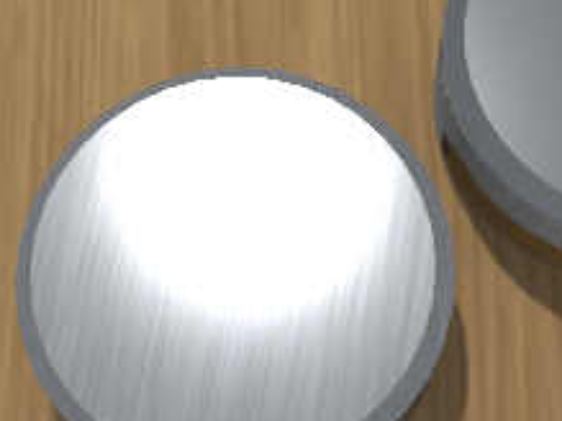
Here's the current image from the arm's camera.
Q: Camera-to-can near (237, 286) range?
A. 1006 mm
B. 2129 mm
C. 225 mm
D. 476 mm
A: C
Q: The surface at (60, 29) or the surface at (273, 291), farther from camera?
A. the surface at (60, 29)
B. the surface at (273, 291)
A: A
Q: Estimate the real-world distance between the surface at (255, 352) and the can near (237, 286). Report lengths in millimetres.
A: 13 mm
Q: What's the z-distance of the surface at (540, 250) from the camera?
A. 248 mm
B. 595 mm
C. 160 mm
D. 384 mm
A: A
Q: What's the distance between the surface at (60, 29) and the surface at (273, 291)?
A. 60 mm
B. 97 mm
A: B
